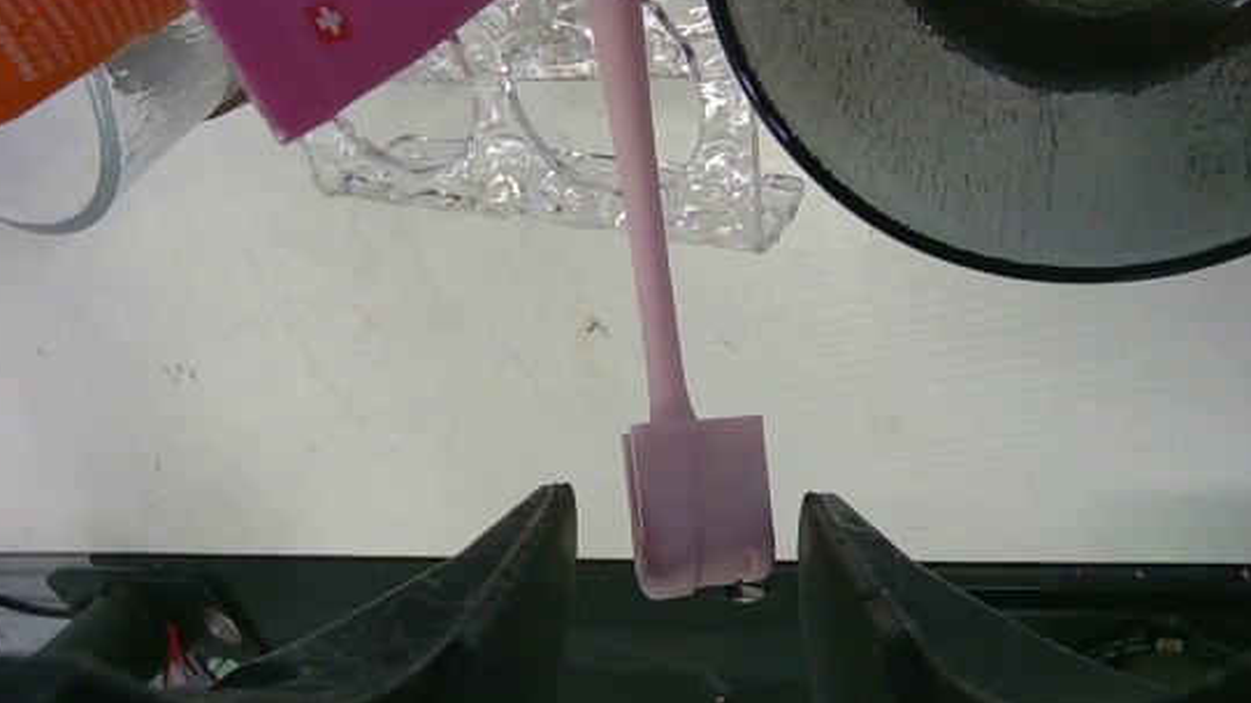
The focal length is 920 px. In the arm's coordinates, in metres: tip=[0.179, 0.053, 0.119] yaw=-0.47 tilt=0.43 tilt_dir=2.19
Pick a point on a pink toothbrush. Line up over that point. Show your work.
Pink toothbrush: at (697, 472)
Spot straight below the gripper: (682, 508)
Offset right in the image ≈ 0.003 m
Offset up in the image ≈ 0.010 m
Image right, in the arm's axes = (cos(yaw), sin(yaw)) = (cos(-0.47), sin(-0.47)) = (0.892, -0.453)
Image up, in the arm's axes = (-sin(yaw), cos(yaw)) = (0.453, 0.892)
Move = offset right × image right + offset up × image up = 0.003 × (0.892, -0.453) + 0.010 × (0.453, 0.892) = (0.007, 0.008) m
Goal = tip + move = (0.179, 0.053) + (0.007, 0.008) = (0.186, 0.061) m
Distance to move = √(0.007² + 0.008²) = 0.011 m
Lined up already (within 0.02 m)? 0.011 < 0.02, so yes
